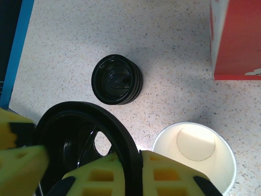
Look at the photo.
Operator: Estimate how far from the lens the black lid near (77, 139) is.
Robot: 12.4 cm.
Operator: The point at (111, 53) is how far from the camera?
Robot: 35.4 cm.
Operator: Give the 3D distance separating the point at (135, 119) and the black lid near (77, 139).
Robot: 20.4 cm.
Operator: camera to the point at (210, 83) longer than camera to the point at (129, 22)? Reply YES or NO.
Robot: NO.
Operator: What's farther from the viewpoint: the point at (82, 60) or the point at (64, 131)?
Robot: The point at (82, 60).
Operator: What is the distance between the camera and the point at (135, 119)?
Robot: 32.2 cm.
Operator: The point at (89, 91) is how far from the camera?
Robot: 37.4 cm.
